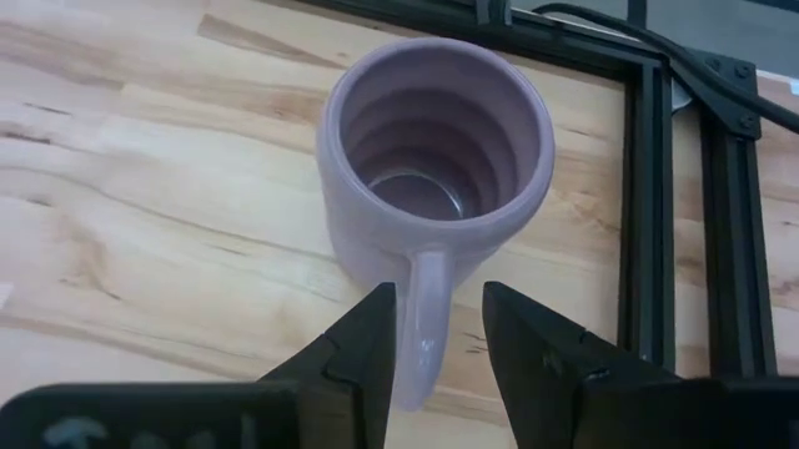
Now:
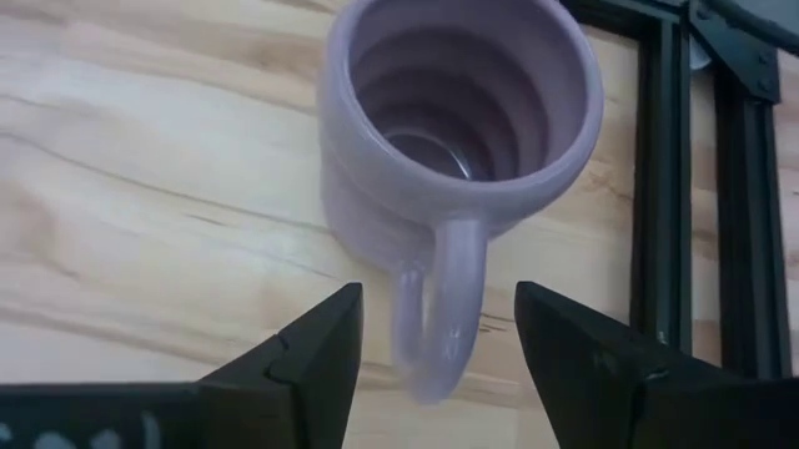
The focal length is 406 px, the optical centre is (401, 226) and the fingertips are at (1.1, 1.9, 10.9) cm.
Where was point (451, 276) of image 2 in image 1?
[423, 298]
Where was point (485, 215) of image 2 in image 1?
[450, 248]
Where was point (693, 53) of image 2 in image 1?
[675, 93]
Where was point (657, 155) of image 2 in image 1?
[640, 188]
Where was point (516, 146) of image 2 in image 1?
[496, 182]
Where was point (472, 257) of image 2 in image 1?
[440, 283]
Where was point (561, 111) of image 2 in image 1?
[524, 154]
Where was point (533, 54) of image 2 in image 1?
[500, 107]
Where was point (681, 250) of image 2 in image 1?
[663, 276]
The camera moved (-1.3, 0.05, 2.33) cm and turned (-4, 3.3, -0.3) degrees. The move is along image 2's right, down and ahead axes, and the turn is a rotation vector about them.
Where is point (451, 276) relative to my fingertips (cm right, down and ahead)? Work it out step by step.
In image 1: (423, 298)
Lens distortion: small
With the camera's turn undone = (423, 298) rotated by (4, -3.3, 0.3) degrees = (399, 269)
Disparity in x = 399 − 451 = -52 px
Pixels from centre = 399 − 401 = -2 px
Depth = (focal length × move right − pixels from centre × move ahead) / disparity = (406 × (-1.3) − (-2) × 2.33) / (-52) = (-527.8 − (-4.66)) / (-52) = -523.14 / (-52) = 10.1 cm
Right of the camera = (x − centre x) × depth / focal length = (451 − 401) × 10.1 / 406 = 1.2 cm
Down from the camera = (y − centre y) × depth / focal length = (276 − 226) × 10.1 / 406 = 1.2 cm
Offset = (right, down, depth) − fingertips = (1.2, 1.2, 10.1) − (1.1, 1.9, 10.9) = (0.1, -0.7, -0.8) cm
If I closed now, would that point be between the fingertips? yes
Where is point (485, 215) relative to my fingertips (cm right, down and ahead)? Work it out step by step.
In image 1: (450, 248)
Lens distortion: small
With the camera's turn undone = (450, 248) rotated by (4, -3.3, 0.3) degrees = (426, 220)
Disparity in x = 426 − 485 = -59 px
Pixels from centre = 426 − 401 = 25 px
Depth = (focal length × move right − pixels from centre × move ahead) / disparity = (406 × (-1.3) − 25 × 2.33) / (-59) = (-527.8 − 58.25) / (-59) = -586.05 / (-59) = 9.9 cm
Right of the camera = (x − centre x) × depth / focal length = (485 − 401) × 9.9 / 406 = 2.0 cm
Down from the camera = (y − centre y) × depth / focal length = (215 − 226) × 9.9 / 406 = -0.3 cm
Offset = (right, down, depth) − fingertips = (2.0, -0.3, 9.9) − (1.1, 1.9, 10.9) = (0.9, -2.2, -1.0) cm
If I closed now, would that point be between the fingertips? no
